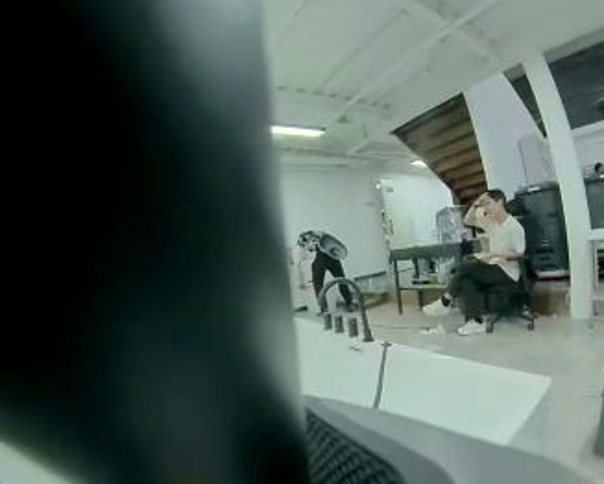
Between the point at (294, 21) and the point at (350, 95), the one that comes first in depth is the point at (294, 21).
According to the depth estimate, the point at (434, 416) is 85 cm from the camera.
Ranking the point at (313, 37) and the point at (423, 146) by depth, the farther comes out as the point at (423, 146).
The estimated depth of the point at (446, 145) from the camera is 442 cm.
